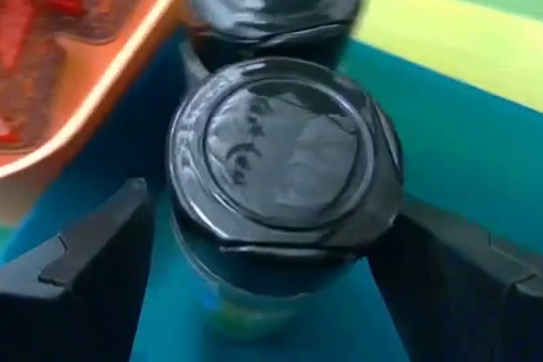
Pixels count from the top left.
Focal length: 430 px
Question: Q: in the gripper frame, how should the end effector translate to align with the black-lidded jar at (x=281, y=168)? Answer in a sentence.
Answer: Move the gripper 0.1 centimetres right and 2.4 centimetres up.

Question: You're trying to reach the teal tray at (x=531, y=168). Move left or right? Tell me briefly.
Answer: Right, I think.

Question: How far past the fingertips, in the pointing direction, is the teal tray at (x=531, y=168)? Tell me briefly.
Answer: Around 3.6 centimetres forward.

